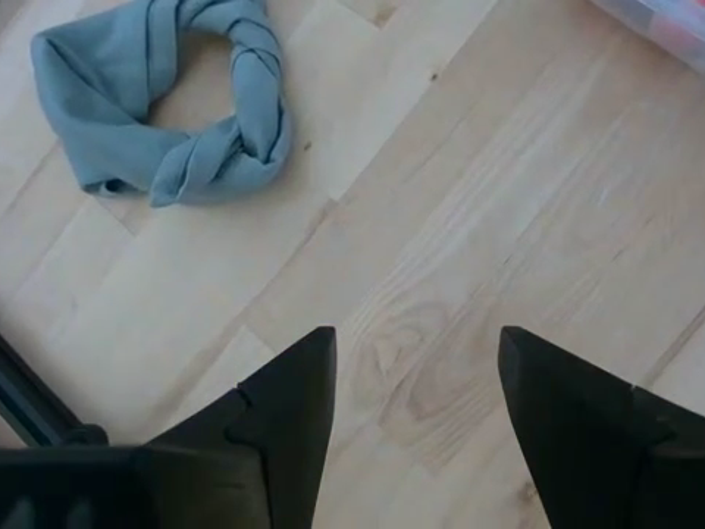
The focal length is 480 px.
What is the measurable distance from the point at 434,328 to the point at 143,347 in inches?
7.14

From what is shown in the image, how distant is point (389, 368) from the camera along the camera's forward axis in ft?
0.868

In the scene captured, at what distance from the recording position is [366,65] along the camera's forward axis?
0.933 feet

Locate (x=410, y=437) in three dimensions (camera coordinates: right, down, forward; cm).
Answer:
(3.2, 9.5, 25.8)

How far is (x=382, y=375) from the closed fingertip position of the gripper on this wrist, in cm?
16.2

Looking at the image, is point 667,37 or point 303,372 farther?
point 667,37

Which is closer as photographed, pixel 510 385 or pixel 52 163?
pixel 510 385

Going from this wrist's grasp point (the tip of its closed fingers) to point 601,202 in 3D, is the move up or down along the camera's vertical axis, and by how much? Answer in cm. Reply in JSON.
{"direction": "up", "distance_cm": 5.3}

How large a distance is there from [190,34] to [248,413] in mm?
313

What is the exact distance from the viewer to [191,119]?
1.009ft

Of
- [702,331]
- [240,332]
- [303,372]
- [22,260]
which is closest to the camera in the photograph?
[303,372]

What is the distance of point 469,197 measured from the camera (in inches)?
10.33

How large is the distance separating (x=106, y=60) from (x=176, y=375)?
19.6 cm

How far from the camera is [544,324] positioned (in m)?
0.246

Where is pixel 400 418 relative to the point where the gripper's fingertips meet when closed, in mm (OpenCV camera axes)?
(10, 65, 152)

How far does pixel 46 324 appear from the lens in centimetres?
32.2

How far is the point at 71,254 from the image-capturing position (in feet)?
1.058

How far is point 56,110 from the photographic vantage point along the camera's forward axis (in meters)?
0.266

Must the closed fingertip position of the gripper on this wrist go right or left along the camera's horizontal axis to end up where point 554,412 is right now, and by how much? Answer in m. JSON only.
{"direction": "right", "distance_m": 0.018}

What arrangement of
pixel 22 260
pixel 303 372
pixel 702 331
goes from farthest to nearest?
pixel 22 260
pixel 702 331
pixel 303 372

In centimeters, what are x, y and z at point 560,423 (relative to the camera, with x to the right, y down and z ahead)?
(3.4, 2.6, 7.5)

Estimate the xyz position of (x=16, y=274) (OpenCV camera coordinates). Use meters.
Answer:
(-0.226, 0.007, 0.331)

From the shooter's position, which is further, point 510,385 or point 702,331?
point 702,331

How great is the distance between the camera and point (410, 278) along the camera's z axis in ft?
0.874

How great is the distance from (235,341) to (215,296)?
0.101ft

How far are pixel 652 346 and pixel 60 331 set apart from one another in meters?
0.354

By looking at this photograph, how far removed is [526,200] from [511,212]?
0.010m
